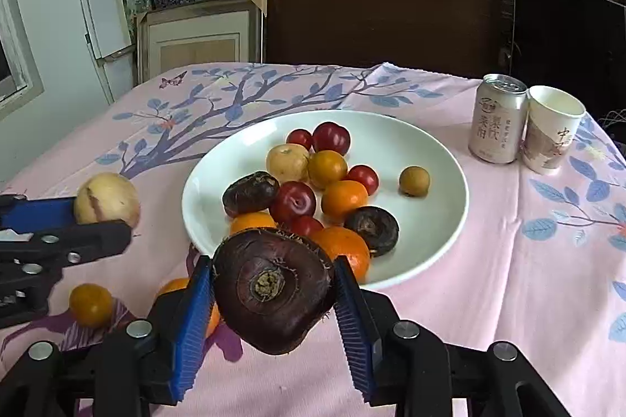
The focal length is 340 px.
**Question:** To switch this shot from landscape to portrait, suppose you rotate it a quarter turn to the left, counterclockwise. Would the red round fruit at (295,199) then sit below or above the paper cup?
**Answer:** Below

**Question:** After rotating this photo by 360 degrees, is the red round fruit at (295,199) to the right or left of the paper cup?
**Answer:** Left

